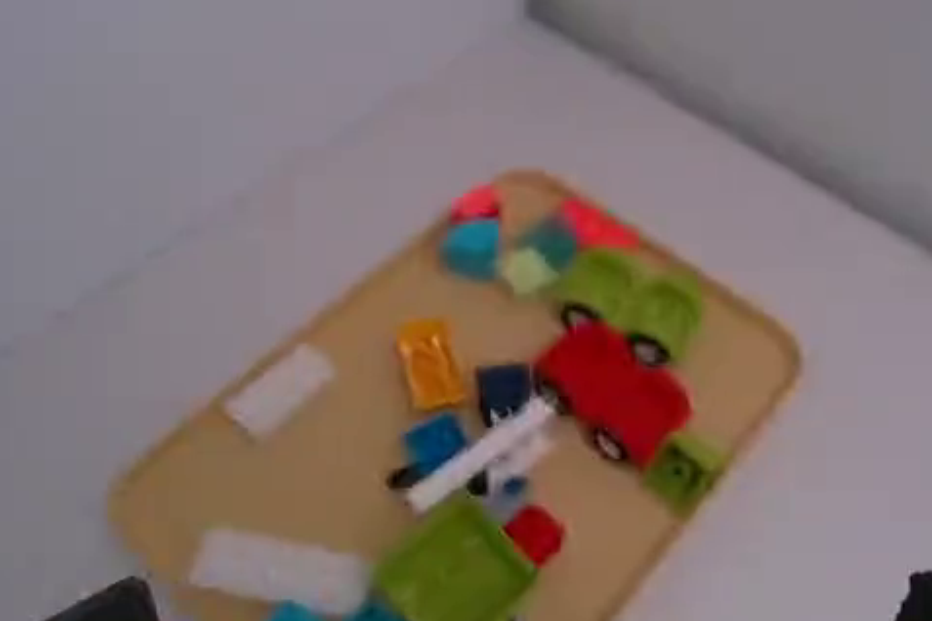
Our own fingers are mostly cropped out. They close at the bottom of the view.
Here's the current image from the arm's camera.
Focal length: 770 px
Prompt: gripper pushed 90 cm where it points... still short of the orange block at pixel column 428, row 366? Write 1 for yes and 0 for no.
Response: 0

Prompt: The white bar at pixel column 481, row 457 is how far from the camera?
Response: 42.2 cm

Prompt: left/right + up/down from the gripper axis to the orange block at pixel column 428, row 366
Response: left: 6.4 cm and down: 15.0 cm

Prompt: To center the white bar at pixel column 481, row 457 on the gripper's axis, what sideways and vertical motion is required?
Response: left: 2.8 cm and down: 17.1 cm

